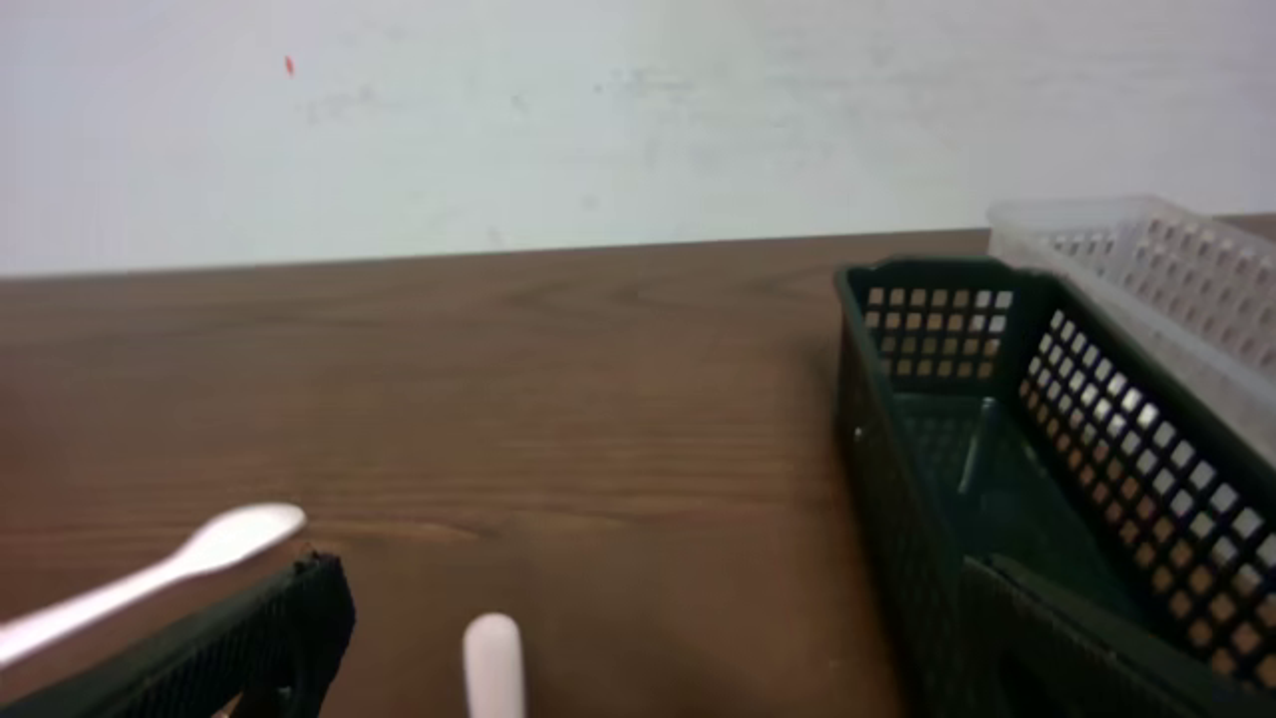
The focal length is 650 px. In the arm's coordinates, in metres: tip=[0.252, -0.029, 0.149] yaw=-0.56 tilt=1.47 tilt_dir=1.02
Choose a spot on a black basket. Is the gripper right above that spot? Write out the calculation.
Black basket: pixel (1039, 455)
Where the gripper would land: below the image
Error right in the image ≈ 0.216 m
Error up in the image ≈ 0.210 m
Image right, in the arm's axes = (cos(yaw), sin(yaw)) = (cos(-0.56), sin(-0.56)) = (0.847, -0.531)
Image up, in the arm's axes = (-sin(yaw), cos(yaw)) = (0.531, 0.847)
Move = error right * image right + error up * image up = 0.216 * (0.847, -0.531) + 0.210 * (0.531, 0.847) = (0.294, 0.063) m
New position = tip + move = (0.252, -0.029) + (0.294, 0.063) = (0.546, 0.034) m
Distance to move = sqrt(0.294^2 + 0.063^2) = 0.301 m
Lined up (within 0.02 m)? 0.301 >= 0.02, so no
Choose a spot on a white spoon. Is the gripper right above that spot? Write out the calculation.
White spoon: pixel (242, 531)
Where the gripper would land: below the image
Error right in the image ≈ -0.196 m
Error up in the image ≈ 0.157 m
Image right, in the arm's axes = (cos(yaw), sin(yaw)) = (cos(-0.56), sin(-0.56)) = (0.847, -0.531)
Image up, in the arm's axes = (-sin(yaw), cos(yaw)) = (0.531, 0.847)
Move = error right * image right + error up * image up = -0.196 * (0.847, -0.531) + 0.157 * (0.531, 0.847) = (-0.083, 0.237) m
New position = tip + move = (0.252, -0.029) + (-0.083, 0.237) = (0.169, 0.208) m
Distance to move = sqrt((-0.083)^2 + 0.237^2) = 0.251 m
Lined up (within 0.02 m)? 0.251 >= 0.02, so no
